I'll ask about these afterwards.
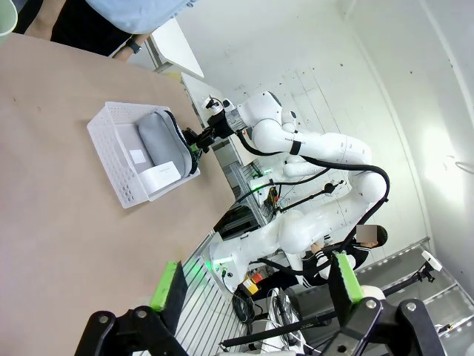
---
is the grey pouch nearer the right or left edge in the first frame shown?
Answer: Left.
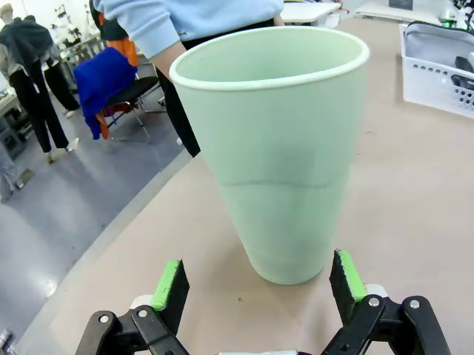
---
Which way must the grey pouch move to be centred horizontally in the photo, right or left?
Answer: Left.
